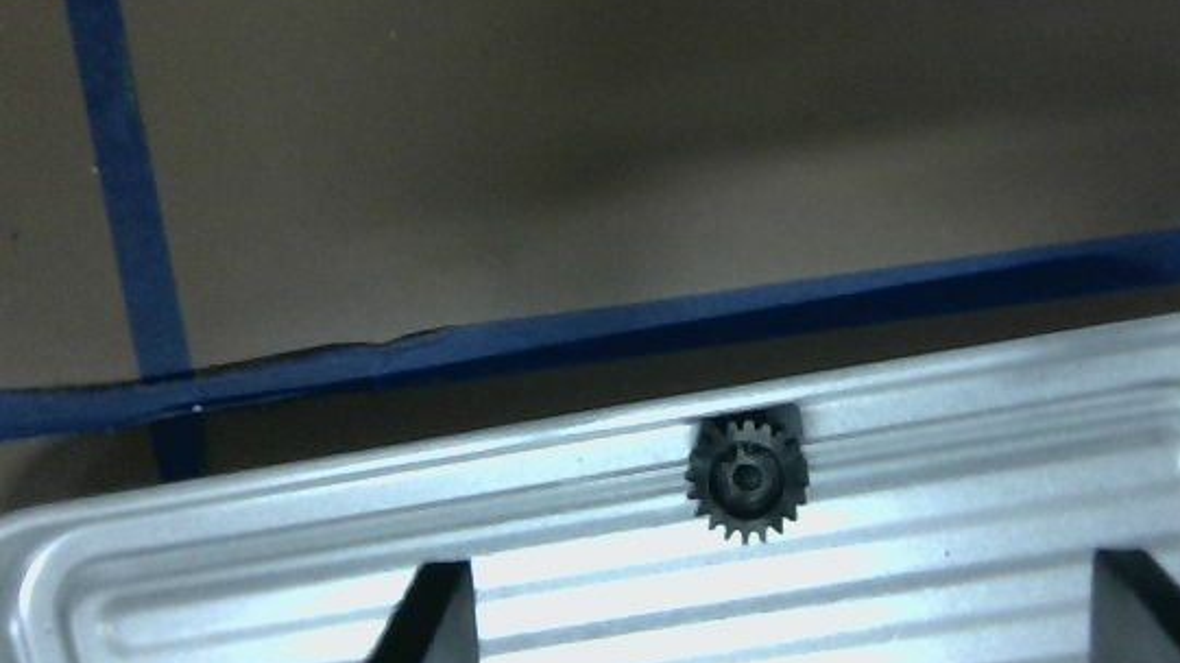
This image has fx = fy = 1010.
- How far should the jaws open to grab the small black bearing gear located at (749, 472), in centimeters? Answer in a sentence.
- For the small black bearing gear located at (749, 472), the width is 2.1 centimeters.
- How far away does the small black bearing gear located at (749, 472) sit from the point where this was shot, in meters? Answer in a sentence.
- Seen from the camera, the small black bearing gear located at (749, 472) lies at a depth of 0.177 meters.
